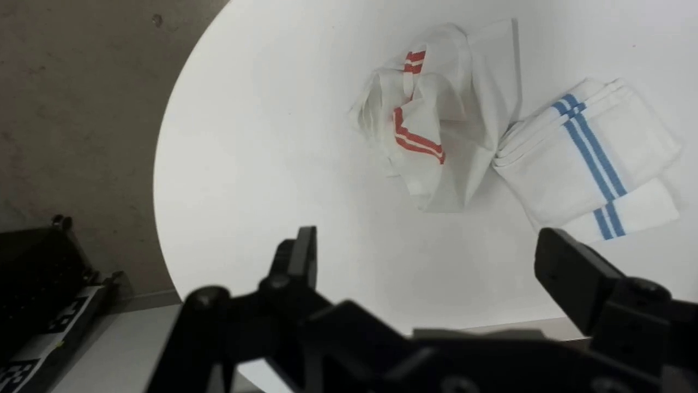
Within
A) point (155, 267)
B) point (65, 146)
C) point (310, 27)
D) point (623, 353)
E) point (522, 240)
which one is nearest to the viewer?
point (623, 353)

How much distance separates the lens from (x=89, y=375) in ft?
4.361

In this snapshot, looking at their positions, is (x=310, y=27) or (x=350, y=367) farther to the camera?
(x=310, y=27)

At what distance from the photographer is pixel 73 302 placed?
1653mm

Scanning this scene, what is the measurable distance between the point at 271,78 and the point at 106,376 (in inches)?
50.06

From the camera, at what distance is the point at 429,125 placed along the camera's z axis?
0.400 m

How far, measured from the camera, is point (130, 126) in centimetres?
146.8

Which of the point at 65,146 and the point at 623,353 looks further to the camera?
the point at 65,146

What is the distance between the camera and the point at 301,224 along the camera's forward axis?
0.620 metres

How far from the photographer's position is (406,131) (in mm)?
445

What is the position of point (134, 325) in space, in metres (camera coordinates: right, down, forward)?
(-0.822, 0.495, 1.539)

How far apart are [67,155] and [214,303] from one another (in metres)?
1.795

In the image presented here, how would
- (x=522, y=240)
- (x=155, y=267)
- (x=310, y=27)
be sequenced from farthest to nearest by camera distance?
1. (x=155, y=267)
2. (x=522, y=240)
3. (x=310, y=27)

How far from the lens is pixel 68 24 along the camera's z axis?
1342 mm

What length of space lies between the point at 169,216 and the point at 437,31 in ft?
1.599

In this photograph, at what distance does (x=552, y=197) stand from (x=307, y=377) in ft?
1.605

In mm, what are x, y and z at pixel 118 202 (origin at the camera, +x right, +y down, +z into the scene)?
(-925, 22, 1606)

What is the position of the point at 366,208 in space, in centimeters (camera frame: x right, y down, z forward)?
(2.6, 1.7, 59.6)

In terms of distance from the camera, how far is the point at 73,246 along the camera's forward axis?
5.546 feet

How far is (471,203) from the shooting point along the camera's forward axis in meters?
0.574

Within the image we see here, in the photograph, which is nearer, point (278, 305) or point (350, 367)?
point (350, 367)

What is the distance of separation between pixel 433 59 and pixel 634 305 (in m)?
0.402

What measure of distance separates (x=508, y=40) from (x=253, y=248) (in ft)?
1.539
